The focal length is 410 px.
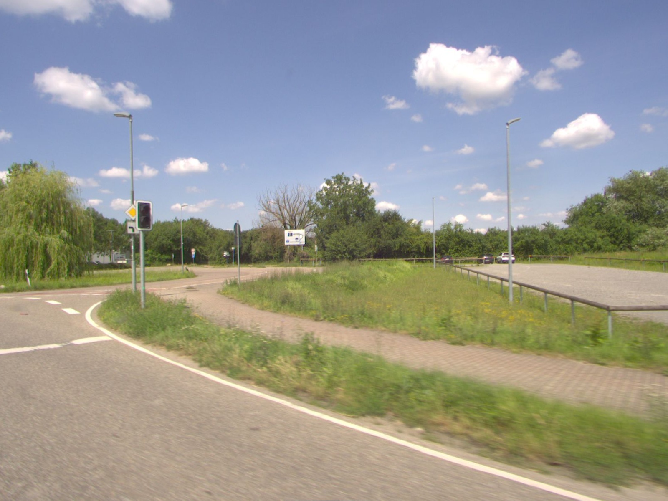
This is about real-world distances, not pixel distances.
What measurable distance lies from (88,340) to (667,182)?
7925 centimetres

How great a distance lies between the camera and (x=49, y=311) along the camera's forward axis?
1156 centimetres

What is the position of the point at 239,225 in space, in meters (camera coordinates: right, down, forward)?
(-4.51, -1.16, 19.44)

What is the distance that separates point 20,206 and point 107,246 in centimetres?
4636

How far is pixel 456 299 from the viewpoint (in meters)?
21.1

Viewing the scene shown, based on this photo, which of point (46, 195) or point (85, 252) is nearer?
point (46, 195)

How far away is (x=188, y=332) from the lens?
24.0ft

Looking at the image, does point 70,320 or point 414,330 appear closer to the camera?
point 414,330

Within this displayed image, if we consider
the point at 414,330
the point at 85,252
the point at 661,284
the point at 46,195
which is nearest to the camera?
the point at 414,330

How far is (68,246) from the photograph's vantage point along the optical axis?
107ft

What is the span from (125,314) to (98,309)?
11.5 feet

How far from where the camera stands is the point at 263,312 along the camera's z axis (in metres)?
12.2

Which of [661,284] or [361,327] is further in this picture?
[661,284]

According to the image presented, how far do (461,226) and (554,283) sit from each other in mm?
36801

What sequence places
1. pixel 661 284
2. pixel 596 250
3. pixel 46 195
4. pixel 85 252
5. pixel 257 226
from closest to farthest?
pixel 661 284, pixel 46 195, pixel 85 252, pixel 596 250, pixel 257 226

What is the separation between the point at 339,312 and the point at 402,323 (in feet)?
6.18

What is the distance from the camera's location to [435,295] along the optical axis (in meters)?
22.5

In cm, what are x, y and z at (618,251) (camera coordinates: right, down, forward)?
(4176, 23, 6086)

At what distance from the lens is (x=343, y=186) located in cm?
7318

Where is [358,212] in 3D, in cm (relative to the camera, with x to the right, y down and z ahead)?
(435, -644, 7284)

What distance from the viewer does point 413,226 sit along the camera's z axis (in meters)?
71.0

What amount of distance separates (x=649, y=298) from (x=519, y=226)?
46.1 m

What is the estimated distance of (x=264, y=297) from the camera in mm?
15151
